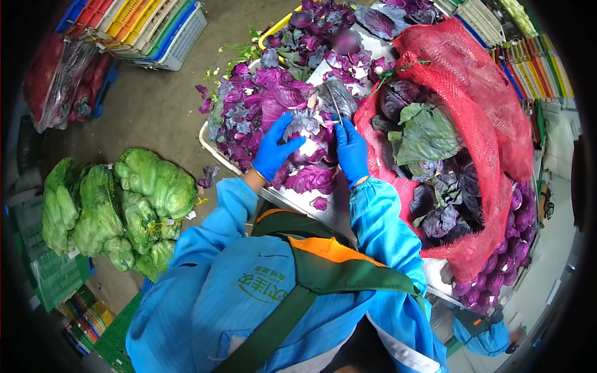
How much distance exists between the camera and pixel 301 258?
0.697 ft

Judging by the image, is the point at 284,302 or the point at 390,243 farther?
the point at 390,243

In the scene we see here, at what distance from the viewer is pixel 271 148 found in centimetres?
38.1

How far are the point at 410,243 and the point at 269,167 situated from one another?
316mm

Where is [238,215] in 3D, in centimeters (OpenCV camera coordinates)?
(-11.2, 6.3, 36.2)

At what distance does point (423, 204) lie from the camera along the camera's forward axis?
52.0 centimetres

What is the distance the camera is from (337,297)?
0.177 m

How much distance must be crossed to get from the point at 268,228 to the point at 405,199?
0.413 metres

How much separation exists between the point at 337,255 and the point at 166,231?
1.406 m

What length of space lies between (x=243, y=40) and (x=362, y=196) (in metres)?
1.433

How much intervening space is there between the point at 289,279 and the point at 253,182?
23.2cm

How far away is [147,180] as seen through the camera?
3.220ft

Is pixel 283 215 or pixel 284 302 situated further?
pixel 283 215

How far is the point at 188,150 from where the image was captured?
1263mm

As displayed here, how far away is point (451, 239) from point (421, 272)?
0.271 metres

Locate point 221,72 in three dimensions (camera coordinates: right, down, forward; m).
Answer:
(-0.544, -0.810, 1.144)

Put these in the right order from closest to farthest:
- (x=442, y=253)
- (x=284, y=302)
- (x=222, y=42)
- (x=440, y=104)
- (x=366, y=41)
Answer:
(x=284, y=302)
(x=440, y=104)
(x=442, y=253)
(x=366, y=41)
(x=222, y=42)

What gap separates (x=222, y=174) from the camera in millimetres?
1248

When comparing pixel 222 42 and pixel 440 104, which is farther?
pixel 222 42

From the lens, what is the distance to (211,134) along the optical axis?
96.5cm

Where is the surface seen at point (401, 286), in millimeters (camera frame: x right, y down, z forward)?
(135, 131, 191)

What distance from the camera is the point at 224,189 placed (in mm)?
340

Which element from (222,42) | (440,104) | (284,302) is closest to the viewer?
(284,302)
